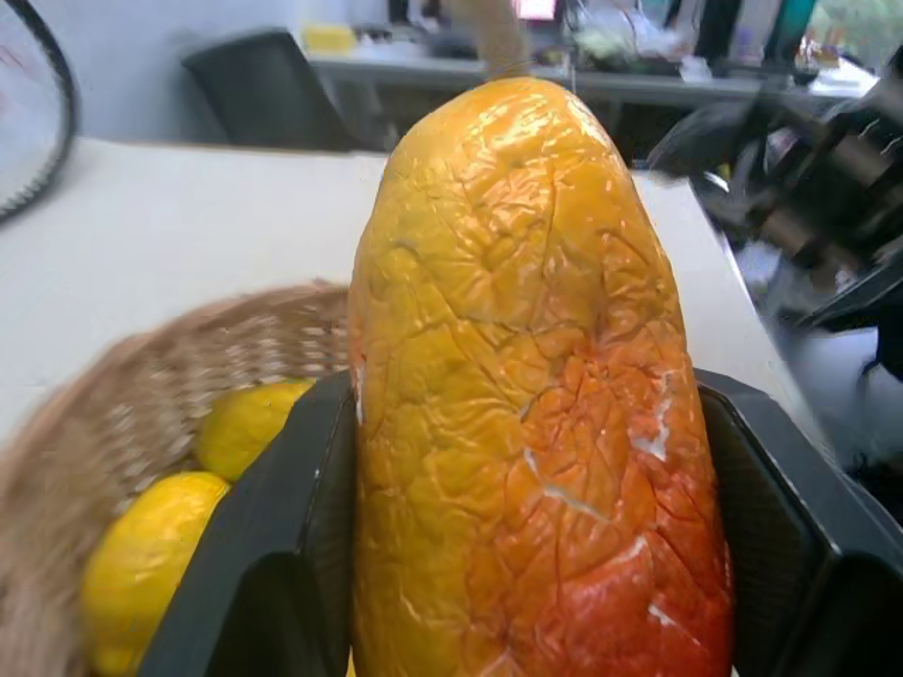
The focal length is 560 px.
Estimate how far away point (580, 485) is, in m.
0.06
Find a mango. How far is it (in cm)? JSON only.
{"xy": [536, 409], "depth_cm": 6.7}
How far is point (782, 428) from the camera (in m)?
0.07
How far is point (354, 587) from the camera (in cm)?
7.1
